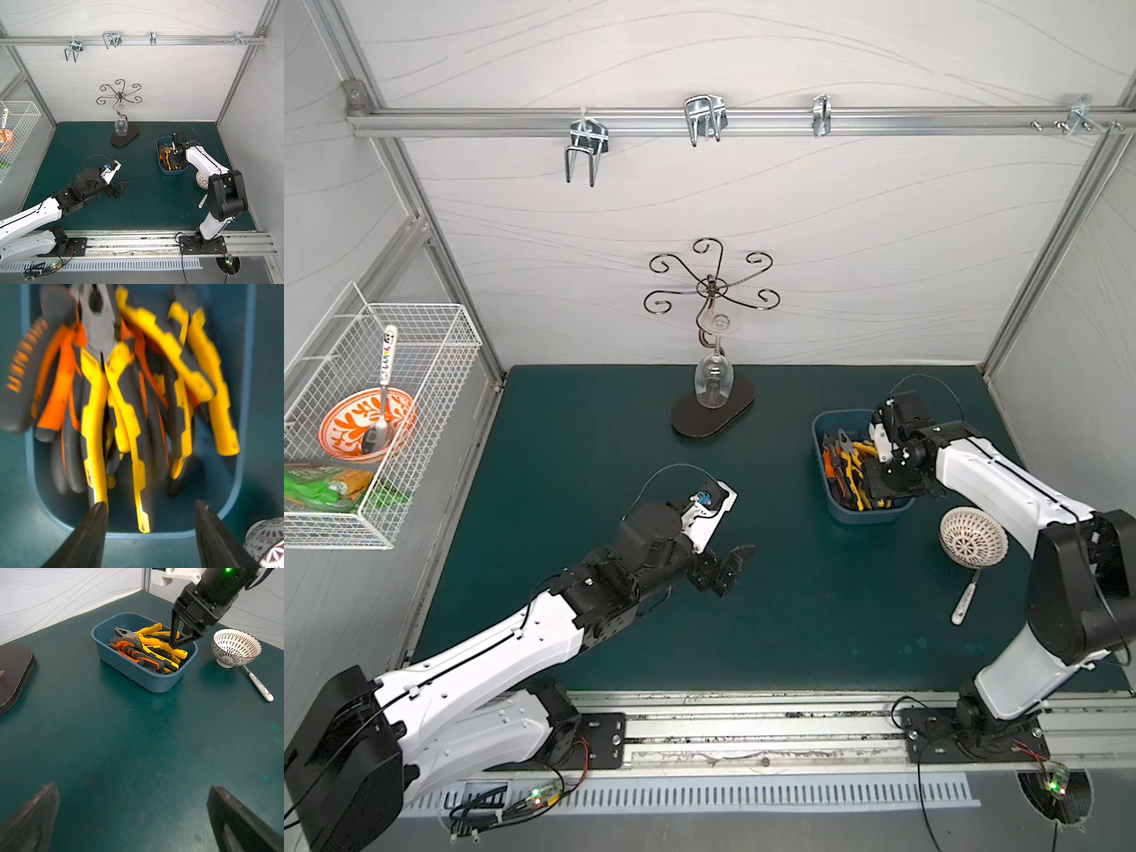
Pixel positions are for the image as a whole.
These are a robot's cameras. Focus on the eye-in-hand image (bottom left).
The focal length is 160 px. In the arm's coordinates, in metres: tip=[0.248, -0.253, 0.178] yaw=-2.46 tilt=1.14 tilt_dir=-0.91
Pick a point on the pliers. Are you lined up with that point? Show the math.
Pliers: pixel (148, 642)
Going straight down, the gripper lands at: (128, 821)
Error right in the picture ≈ 0.039 m
Error up in the picture ≈ 0.306 m
Picture right, in the arm's axes = (cos(yaw), sin(yaw)) = (cos(-2.46), sin(-2.46)) = (-0.777, -0.630)
Picture up, in the arm's axes = (-sin(yaw), cos(yaw)) = (0.630, -0.777)
Move = error right × picture right + error up × picture up = 0.039 × (-0.777, -0.630) + 0.306 × (0.630, -0.777) = (0.162, -0.262) m
Goal = tip + move = (0.248, -0.253) + (0.162, -0.262) = (0.410, -0.515) m
Length of the move = √(0.162² + (-0.262)²) = 0.308 m
Lined up (within 0.02 m)? 0.308 ≥ 0.02, so no
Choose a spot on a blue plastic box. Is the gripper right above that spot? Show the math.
Blue plastic box: pixel (130, 673)
Going straight down, the gripper lands at: (128, 821)
Error right in the picture ≈ -0.001 m
Error up in the picture ≈ 0.257 m
Picture right, in the arm's axes = (cos(yaw), sin(yaw)) = (cos(-2.46), sin(-2.46)) = (-0.777, -0.630)
Picture up, in the arm's axes = (-sin(yaw), cos(yaw)) = (0.630, -0.777)
Move = error right × picture right + error up × picture up = -0.001 × (-0.777, -0.630) + 0.257 × (0.630, -0.777) = (0.163, -0.199) m
Goal = tip + move = (0.248, -0.253) + (0.163, -0.199) = (0.411, -0.452) m
Length of the move = √(0.163² + (-0.199)²) = 0.257 m
Lined up (within 0.02 m)? 0.257 ≥ 0.02, so no
